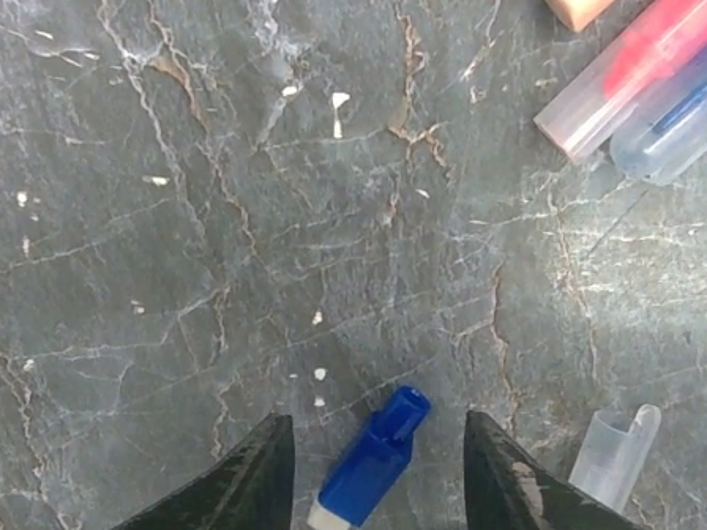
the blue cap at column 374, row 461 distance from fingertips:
10 millimetres.
